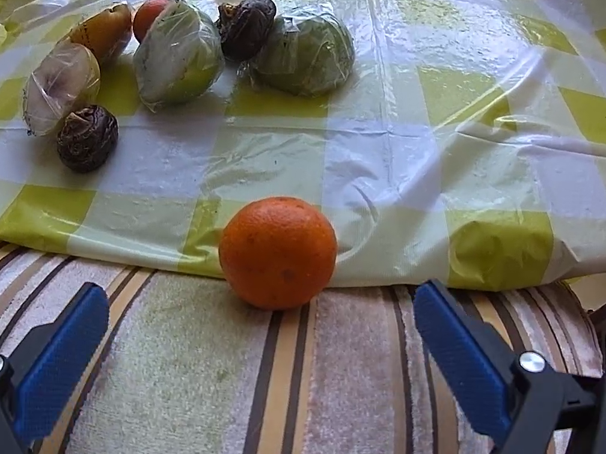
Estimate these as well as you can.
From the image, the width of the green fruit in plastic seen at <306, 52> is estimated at 5 cm.
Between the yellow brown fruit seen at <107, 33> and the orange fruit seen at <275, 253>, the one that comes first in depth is the orange fruit.
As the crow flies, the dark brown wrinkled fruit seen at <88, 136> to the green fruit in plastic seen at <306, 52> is 12 cm.
